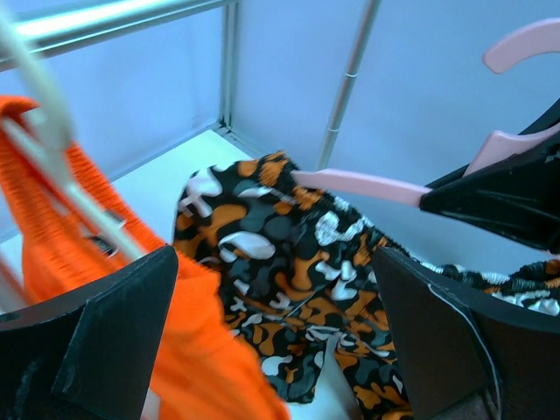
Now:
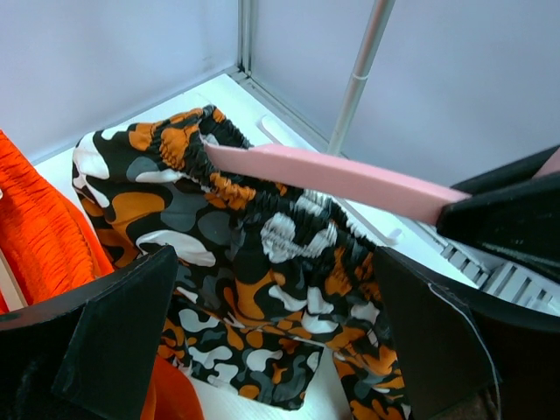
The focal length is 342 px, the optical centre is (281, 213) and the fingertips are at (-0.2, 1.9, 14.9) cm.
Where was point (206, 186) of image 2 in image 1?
[287, 196]
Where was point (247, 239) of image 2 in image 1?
[307, 229]
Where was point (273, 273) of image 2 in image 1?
[321, 252]
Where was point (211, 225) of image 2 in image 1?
[275, 226]
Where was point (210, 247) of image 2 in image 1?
[273, 241]
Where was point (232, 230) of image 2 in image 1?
[294, 226]
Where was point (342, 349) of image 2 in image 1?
[356, 316]
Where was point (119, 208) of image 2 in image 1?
[215, 217]
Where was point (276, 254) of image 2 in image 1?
[324, 239]
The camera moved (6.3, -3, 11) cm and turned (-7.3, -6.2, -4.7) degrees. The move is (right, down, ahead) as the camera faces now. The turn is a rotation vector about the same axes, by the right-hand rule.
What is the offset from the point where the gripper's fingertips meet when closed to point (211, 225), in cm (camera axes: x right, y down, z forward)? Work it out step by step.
Match in image 1: (275, 226)
Lens distortion: small
Corrected for the turn = (275, 226) rotated by (7.3, 6.2, 4.7) degrees = (313, 183)
Shift in x = 313 - 211 = 102 px
Pixels from centre = 313 - 281 = 32 px
Depth = (focal length * move right - pixels from centre * move ahead) / shift = (342 * 6.3 - 32 * 11) / 102 = (2154.6 - 352) / 102 = 1802.6 / 102 = 17.7 cm
Right of the camera = (x - centre x) * depth / focal length = (211 - 281) * 17.7 / 342 = -3.6 cm
Down from the camera = (y - centre y) * depth / focal length = (225 - 213) * 17.7 / 342 = 0.6 cm
Offset = (right, down, depth) - fingertips = (-3.6, 0.6, 17.7) - (-0.2, 1.9, 14.9) = (-3.4, -1.3, 2.8) cm
Between the fingers? no
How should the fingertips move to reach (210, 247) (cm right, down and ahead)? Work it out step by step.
Match in image 1: (273, 241)
Lens distortion: small
Corrected for the turn = (273, 241) rotated by (7.3, 6.2, 4.7) degrees = (310, 198)
Shift in x = 310 - 210 = 100 px
Pixels from centre = 310 - 281 = 29 px
Depth = (focal length * move right - pixels from centre * move ahead) / shift = (342 * 6.3 - 29 * 11) / 100 = (2154.6 - 319) / 100 = 1835.6 / 100 = 18.4 cm
Right of the camera = (x - centre x) * depth / focal length = (210 - 281) * 18.4 / 342 = -3.8 cm
Down from the camera = (y - centre y) * depth / focal length = (247 - 213) * 18.4 / 342 = 1.8 cm
Offset = (right, down, depth) - fingertips = (-3.8, 1.8, 18.4) - (-0.2, 1.9, 14.9) = (-3.6, -0.1, 3.5) cm
Between the fingers? no
